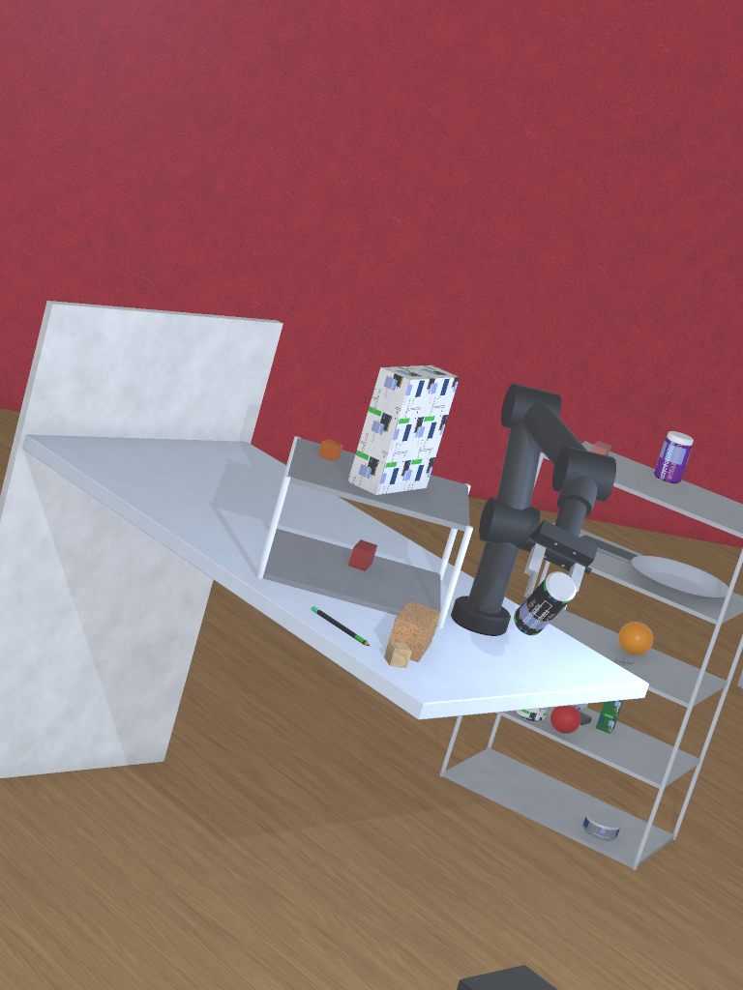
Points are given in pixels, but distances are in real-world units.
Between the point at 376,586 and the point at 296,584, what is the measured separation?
17.1cm

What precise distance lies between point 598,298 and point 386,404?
12.794 feet

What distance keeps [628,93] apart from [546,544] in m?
4.05

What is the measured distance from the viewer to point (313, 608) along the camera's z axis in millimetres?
3559

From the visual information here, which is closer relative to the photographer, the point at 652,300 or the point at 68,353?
the point at 68,353

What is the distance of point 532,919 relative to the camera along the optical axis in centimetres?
444.1

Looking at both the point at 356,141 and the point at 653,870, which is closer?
the point at 653,870

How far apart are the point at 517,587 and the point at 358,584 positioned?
9.717 ft

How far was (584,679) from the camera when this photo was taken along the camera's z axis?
142.47 inches

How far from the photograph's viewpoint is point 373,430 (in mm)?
3633

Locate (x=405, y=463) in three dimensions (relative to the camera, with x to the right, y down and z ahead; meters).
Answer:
(0.060, -0.055, 3.683)

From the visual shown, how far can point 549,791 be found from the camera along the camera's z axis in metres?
5.11

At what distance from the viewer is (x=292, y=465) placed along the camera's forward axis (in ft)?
12.06

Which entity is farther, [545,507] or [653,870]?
[545,507]

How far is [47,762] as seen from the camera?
4.45 m

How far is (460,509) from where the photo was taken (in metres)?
3.70

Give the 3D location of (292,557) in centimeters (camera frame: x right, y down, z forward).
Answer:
(-14.2, 11.2, 377.7)
